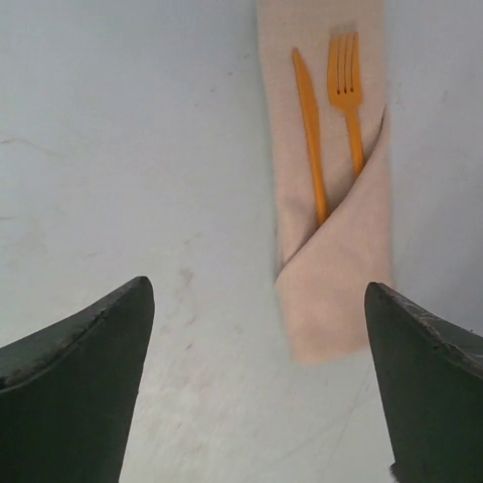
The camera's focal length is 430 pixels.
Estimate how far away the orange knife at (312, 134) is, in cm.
27.7
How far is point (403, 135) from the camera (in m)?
0.32
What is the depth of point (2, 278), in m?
0.27
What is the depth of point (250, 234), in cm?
30.5
